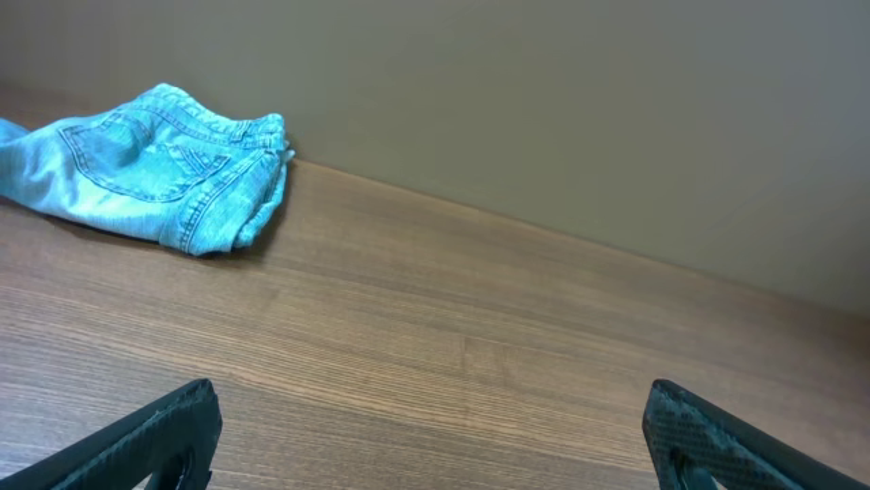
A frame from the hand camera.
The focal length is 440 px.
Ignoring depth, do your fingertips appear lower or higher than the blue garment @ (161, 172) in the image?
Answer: Lower
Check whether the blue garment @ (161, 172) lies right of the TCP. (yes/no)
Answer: No
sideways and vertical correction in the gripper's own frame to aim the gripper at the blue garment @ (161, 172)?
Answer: Left 10.5 inches and down 2.0 inches
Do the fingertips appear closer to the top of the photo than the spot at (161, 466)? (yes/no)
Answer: Yes
